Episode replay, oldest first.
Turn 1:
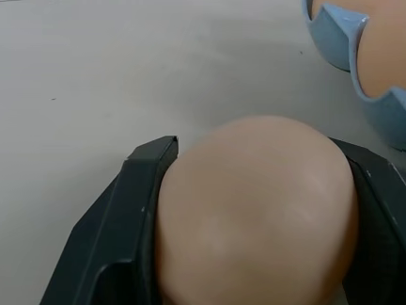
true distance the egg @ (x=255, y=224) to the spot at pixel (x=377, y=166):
0.03 meters
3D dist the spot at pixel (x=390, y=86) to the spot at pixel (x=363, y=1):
0.04 meters
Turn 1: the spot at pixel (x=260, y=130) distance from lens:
0.08 meters
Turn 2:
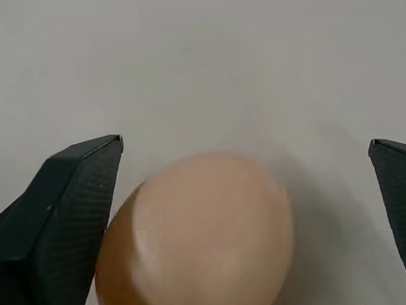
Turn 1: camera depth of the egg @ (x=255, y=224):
0.06 meters
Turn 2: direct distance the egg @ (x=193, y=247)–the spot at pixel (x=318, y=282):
0.04 meters
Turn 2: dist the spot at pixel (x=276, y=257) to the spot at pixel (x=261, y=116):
0.07 meters
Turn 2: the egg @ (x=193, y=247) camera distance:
0.07 meters
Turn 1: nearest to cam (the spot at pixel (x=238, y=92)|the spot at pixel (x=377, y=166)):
the spot at pixel (x=377, y=166)
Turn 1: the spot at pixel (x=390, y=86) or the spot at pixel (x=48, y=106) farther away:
the spot at pixel (x=48, y=106)
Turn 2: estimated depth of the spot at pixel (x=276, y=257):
0.08 meters
